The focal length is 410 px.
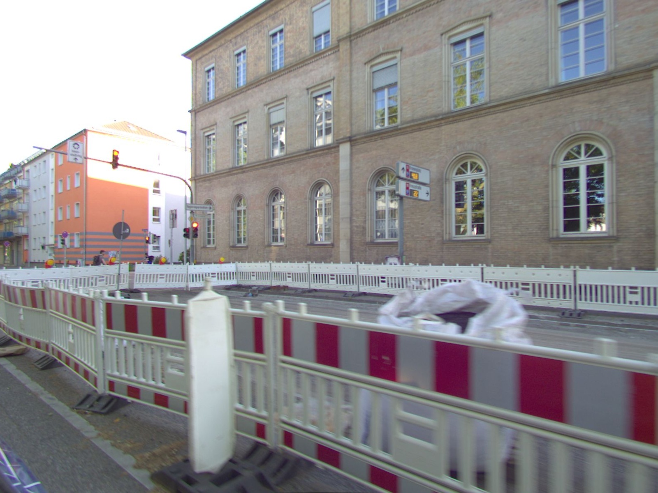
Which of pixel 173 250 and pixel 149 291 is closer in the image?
pixel 149 291

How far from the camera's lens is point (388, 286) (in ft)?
42.6

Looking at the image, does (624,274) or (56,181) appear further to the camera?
(56,181)

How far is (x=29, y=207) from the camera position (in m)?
48.7

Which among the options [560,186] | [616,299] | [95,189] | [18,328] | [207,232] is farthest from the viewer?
[95,189]

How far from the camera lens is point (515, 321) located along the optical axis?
368 inches

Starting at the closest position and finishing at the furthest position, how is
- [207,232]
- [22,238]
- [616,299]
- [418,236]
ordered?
[616,299] → [418,236] → [207,232] → [22,238]

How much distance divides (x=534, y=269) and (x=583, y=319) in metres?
1.64

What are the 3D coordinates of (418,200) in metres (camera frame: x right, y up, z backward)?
(3.17, 1.58, -14.58)

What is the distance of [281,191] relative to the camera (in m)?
19.9

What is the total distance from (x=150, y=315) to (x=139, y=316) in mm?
255

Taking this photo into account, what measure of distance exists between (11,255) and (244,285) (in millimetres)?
55933

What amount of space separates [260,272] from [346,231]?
3968 mm

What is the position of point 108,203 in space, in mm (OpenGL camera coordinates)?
(-20171, 3845, -37341)

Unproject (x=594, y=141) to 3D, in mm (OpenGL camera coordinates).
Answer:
(7265, 2806, -11282)

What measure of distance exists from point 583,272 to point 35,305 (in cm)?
1059

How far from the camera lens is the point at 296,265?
15.7 m

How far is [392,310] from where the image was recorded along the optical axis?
11.5 meters

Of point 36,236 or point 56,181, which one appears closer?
point 56,181

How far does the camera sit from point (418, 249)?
14.6 metres

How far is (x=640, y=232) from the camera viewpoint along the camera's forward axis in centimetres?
1044

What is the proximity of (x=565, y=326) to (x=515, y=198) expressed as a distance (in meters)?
4.69

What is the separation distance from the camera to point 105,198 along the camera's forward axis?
37148mm
